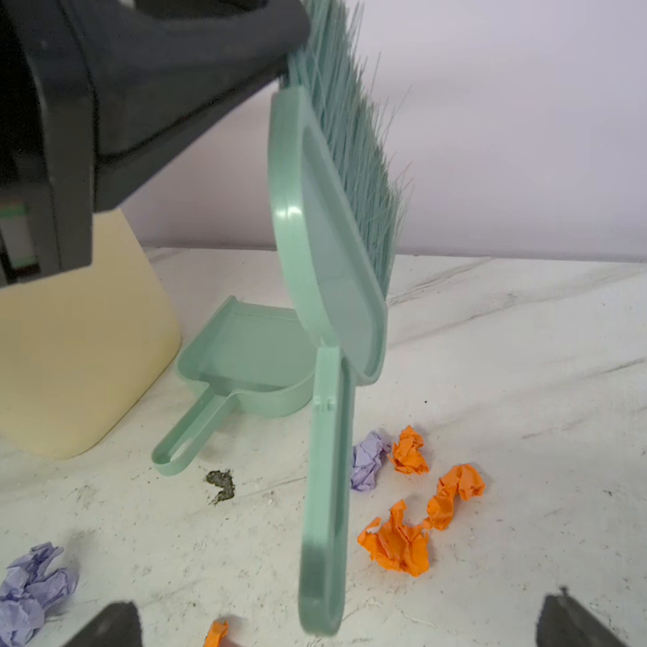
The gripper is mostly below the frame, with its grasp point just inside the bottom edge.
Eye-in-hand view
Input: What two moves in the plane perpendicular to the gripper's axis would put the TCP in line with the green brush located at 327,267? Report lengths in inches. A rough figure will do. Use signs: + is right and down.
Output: +0, -2
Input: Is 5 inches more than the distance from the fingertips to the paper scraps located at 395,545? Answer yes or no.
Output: no
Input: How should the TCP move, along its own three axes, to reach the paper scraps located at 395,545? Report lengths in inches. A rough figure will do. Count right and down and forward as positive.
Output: +2, +5, +5
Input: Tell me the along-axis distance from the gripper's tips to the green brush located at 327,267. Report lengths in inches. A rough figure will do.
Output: 3
